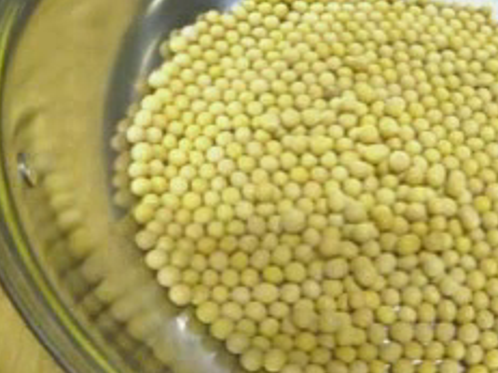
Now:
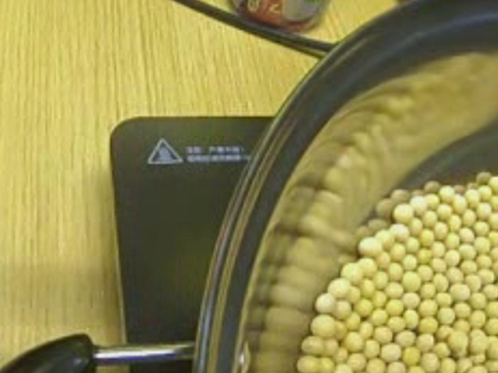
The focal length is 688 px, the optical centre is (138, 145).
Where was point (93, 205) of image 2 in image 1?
out of view
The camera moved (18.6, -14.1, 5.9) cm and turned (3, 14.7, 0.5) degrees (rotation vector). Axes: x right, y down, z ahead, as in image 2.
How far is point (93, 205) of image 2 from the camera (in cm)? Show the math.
Match in image 1: out of view, so can't triangulate
Depth ≈ 29.2 cm
